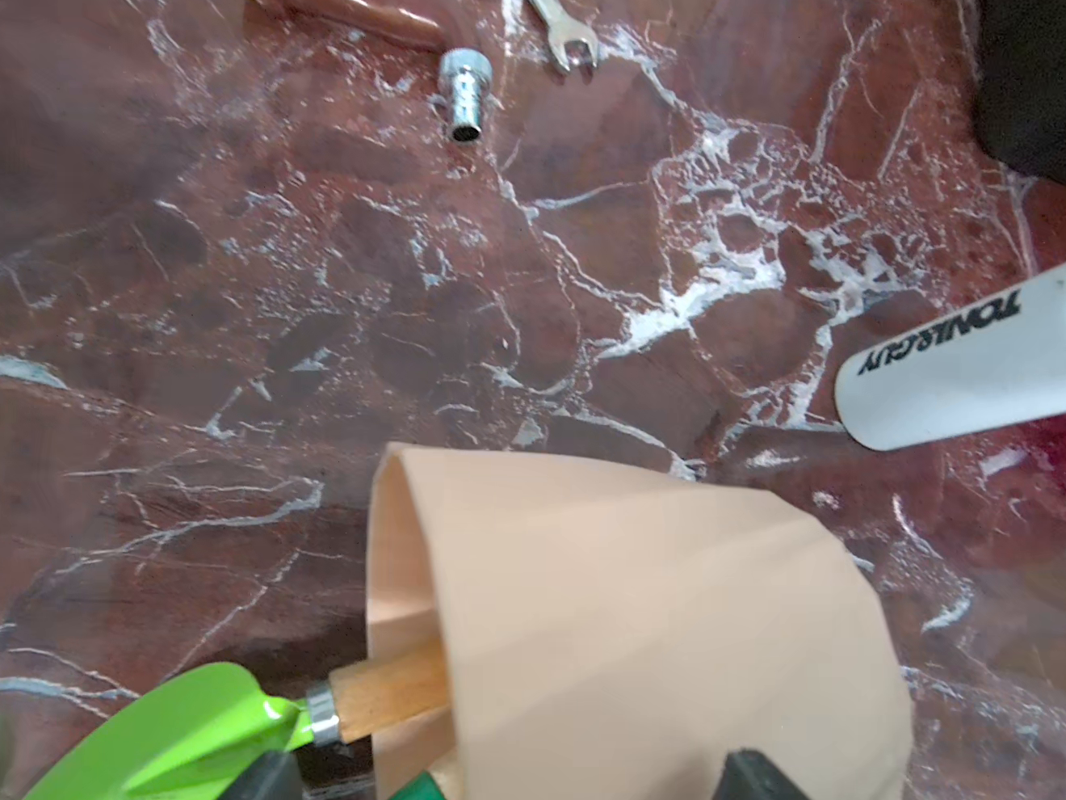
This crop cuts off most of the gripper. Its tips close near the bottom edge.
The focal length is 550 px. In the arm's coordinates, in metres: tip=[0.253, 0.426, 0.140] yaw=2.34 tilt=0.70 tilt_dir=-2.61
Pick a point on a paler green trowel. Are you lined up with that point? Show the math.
Paler green trowel: pixel (158, 776)
Spot straight below the gripper: (448, 676)
Error right in the picture ≈ -0.090 m
Error up in the picture ≈ -0.021 m
Picture right, in the arm's axes = (cos(yaw), sin(yaw)) = (cos(2.34), sin(2.34)) = (-0.696, 0.718)
Picture up, in the arm's axes = (-sin(yaw), cos(yaw)) = (-0.718, -0.696)
Move = error right × picture right + error up × picture up = -0.090 × (-0.696, 0.718) + (-0.021) × (-0.718, -0.696) = (0.078, -0.050) m
New position = tip + move = (0.253, 0.426) + (0.078, -0.050) = (0.331, 0.376) m
Distance to move = √(0.078² + (-0.050)²) = 0.093 m
Lined up (within 0.02 m)? 0.093 ≥ 0.02, so no
